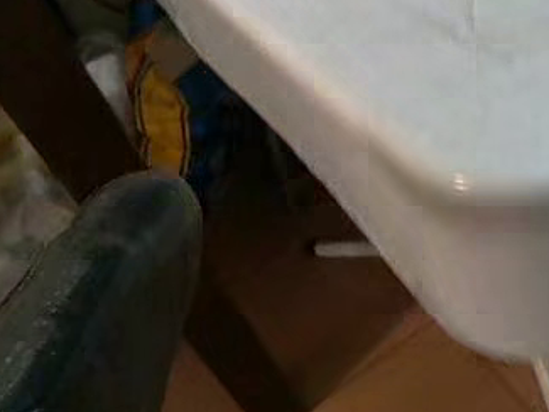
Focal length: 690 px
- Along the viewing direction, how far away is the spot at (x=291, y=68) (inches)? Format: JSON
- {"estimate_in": 5.9}
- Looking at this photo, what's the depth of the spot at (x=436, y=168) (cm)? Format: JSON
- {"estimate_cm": 10.9}
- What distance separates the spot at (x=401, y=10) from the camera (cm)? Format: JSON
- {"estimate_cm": 14.5}
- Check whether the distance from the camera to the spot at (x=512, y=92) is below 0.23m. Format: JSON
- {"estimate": true}
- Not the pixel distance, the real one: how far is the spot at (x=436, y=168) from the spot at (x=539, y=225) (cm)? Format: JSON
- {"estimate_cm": 1.9}
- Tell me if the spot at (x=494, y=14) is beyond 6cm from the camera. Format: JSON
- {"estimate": true}
